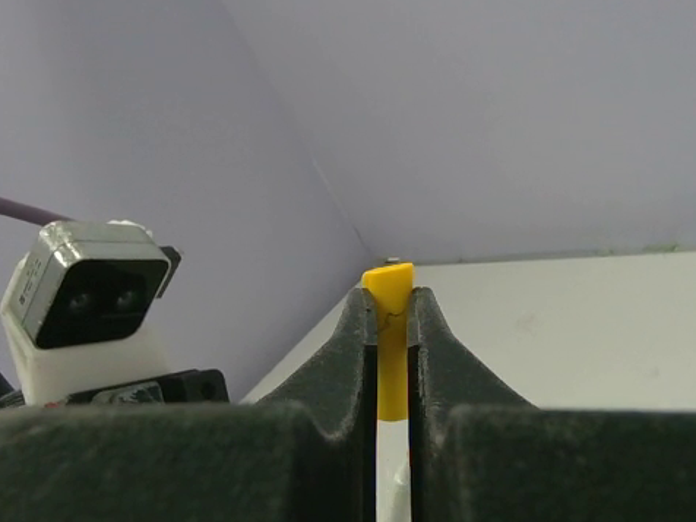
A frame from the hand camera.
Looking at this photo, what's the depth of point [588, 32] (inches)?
around 21.1 in

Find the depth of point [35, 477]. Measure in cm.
around 3.5 cm

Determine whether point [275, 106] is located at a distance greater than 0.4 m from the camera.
yes

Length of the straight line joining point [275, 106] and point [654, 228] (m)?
around 0.577 m

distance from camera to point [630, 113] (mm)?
around 556 mm

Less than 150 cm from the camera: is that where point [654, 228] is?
yes

